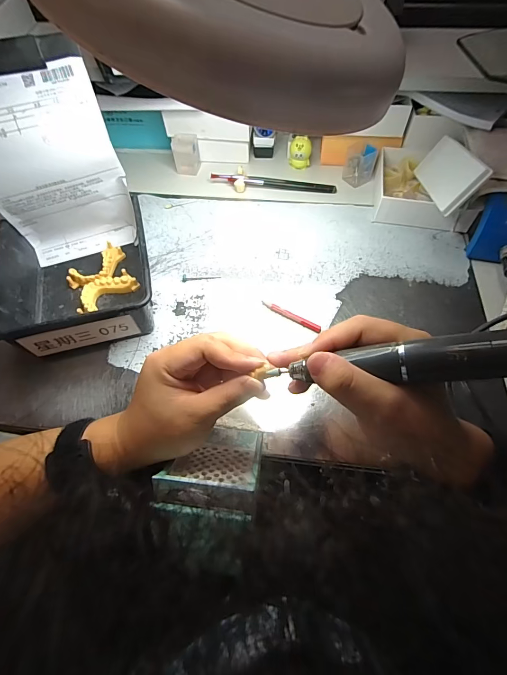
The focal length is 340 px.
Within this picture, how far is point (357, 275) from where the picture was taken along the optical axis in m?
0.431

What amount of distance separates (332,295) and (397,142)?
0.927 ft

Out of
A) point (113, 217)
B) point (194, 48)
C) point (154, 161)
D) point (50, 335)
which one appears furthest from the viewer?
point (154, 161)

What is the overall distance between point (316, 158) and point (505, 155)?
0.254 metres

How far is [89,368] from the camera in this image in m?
0.374

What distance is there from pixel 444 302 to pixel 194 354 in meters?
0.318

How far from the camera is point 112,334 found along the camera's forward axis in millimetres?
372

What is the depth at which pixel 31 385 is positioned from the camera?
36.5 centimetres

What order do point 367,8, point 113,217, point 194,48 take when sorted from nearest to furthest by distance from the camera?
1. point 194,48
2. point 367,8
3. point 113,217

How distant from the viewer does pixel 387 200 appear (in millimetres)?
450

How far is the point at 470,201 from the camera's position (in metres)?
0.411

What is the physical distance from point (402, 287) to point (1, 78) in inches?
19.01

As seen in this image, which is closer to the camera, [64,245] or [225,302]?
[225,302]

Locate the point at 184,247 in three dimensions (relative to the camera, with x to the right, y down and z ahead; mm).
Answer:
(-95, -124, 466)

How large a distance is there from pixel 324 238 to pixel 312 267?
56 millimetres

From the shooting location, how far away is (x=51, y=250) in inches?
17.85

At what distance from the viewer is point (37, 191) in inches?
15.20

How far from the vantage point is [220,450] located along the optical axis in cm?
31.1

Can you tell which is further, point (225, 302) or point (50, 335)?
point (225, 302)

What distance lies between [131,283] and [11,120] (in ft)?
0.642

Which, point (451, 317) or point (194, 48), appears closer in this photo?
point (194, 48)

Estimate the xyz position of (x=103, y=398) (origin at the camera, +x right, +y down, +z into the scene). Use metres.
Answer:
(-0.157, 0.064, 0.355)

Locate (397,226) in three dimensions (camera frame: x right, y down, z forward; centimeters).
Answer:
(20.1, -15.6, 47.3)
